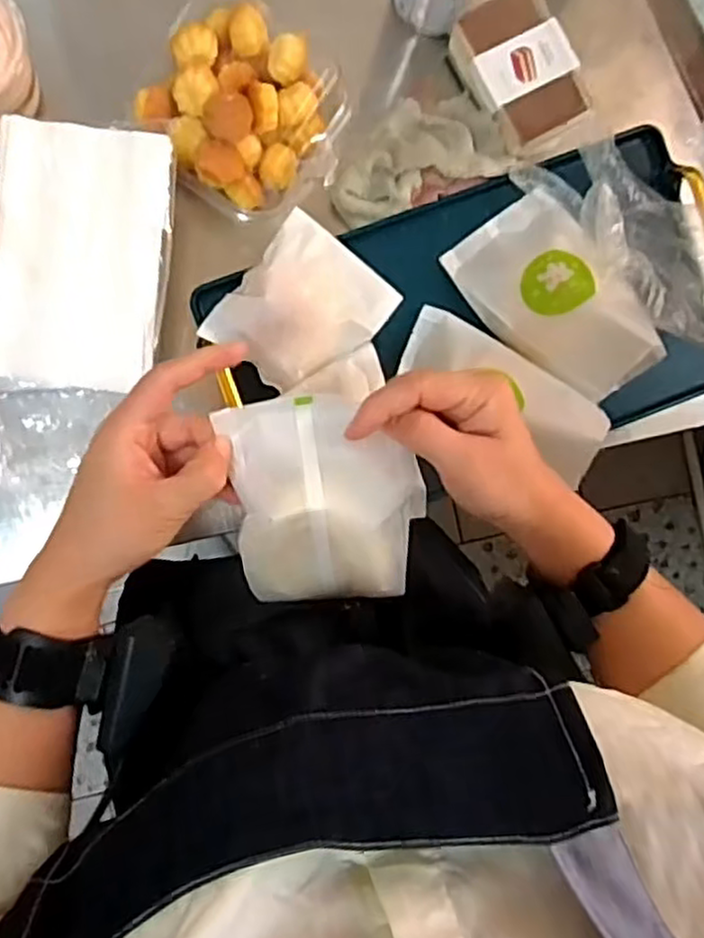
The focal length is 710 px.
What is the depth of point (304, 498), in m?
0.36
